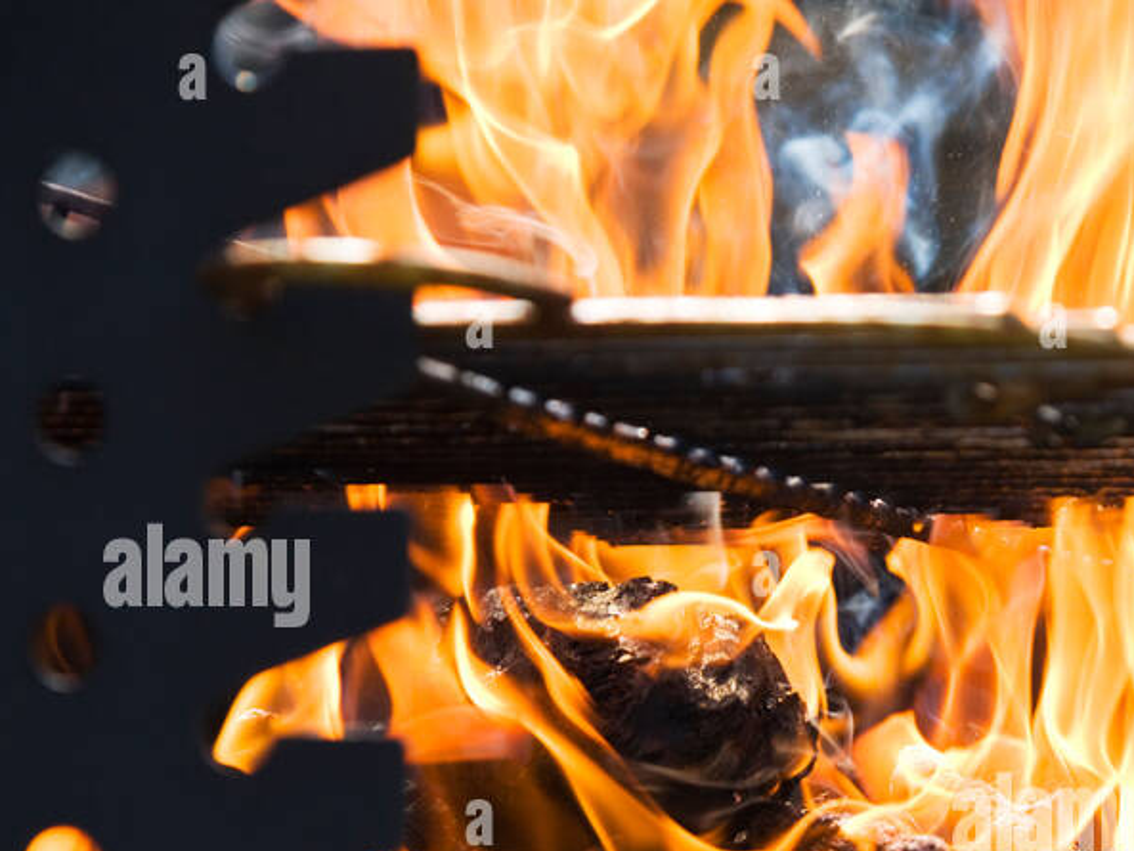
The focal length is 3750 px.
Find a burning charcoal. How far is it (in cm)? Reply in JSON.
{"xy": [668, 693], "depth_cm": 115.6}
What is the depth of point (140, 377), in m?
0.896
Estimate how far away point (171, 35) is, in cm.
90.6
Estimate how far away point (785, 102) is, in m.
1.671
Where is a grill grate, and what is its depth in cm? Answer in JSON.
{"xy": [959, 448], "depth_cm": 102.7}
